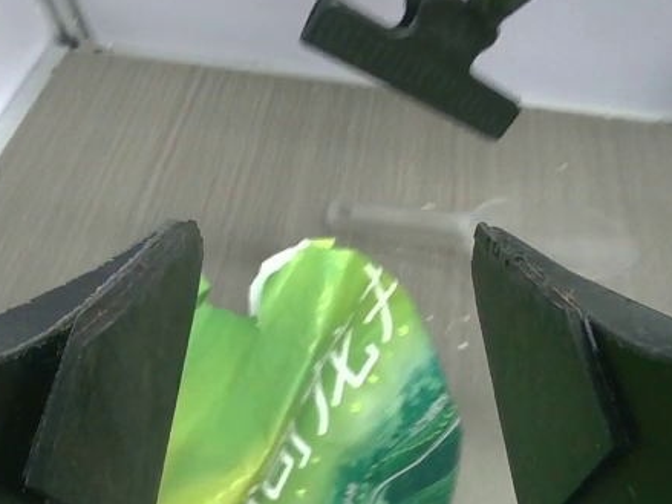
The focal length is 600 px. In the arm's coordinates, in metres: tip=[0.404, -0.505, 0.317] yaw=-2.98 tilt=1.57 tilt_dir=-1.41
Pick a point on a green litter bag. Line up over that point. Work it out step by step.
Green litter bag: at (319, 422)
Spot straight below the gripper: (347, 414)
Error right in the image ~ -0.012 m
Error up in the image ~ -0.005 m
Image right, in the arm's axes = (cos(yaw), sin(yaw)) = (cos(-2.98), sin(-2.98)) = (-0.987, -0.161)
Image up, in the arm's axes = (-sin(yaw), cos(yaw)) = (0.161, -0.987)
Move = error right * image right + error up * image up = -0.012 * (-0.987, -0.161) + (-0.005) * (0.161, -0.987) = (0.011, 0.007) m
New position = tip + move = (0.404, -0.505) + (0.011, 0.007) = (0.415, -0.498) m
Length of the move = sqrt(0.011**2 + 0.007**2) = 0.013 m
Lined up to begin with (within 0.02 m)? 0.013 < 0.02, so yes
